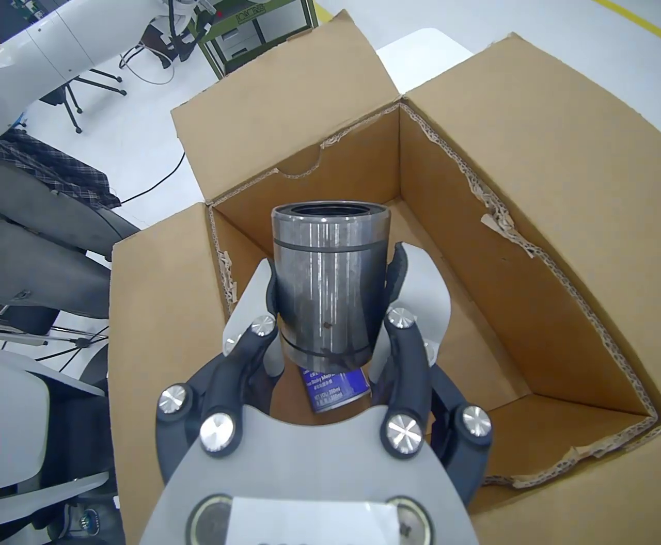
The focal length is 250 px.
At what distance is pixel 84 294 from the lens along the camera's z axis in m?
0.692

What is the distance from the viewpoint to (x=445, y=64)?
1.437 ft

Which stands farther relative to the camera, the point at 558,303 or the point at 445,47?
the point at 445,47

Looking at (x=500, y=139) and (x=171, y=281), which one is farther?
(x=171, y=281)

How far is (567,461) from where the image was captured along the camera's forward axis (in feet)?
0.375

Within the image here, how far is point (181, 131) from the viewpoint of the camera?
26.6cm

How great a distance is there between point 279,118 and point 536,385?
37.0 cm

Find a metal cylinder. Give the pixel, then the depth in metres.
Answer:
[331, 236], 0.092 metres

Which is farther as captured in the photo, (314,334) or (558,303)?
(558,303)

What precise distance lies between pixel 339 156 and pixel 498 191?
156 millimetres

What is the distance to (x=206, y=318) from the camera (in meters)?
0.206

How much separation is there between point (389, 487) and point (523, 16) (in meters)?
2.434

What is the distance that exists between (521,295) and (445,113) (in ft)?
0.548

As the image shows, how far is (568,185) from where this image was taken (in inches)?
6.10

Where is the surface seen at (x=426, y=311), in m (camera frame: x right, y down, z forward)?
(0.037, 0.017, 0.088)

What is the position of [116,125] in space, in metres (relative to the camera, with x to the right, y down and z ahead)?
(-1.705, -1.162, 1.940)

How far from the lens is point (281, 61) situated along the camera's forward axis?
9.95 inches

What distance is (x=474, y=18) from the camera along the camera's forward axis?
1.438 meters
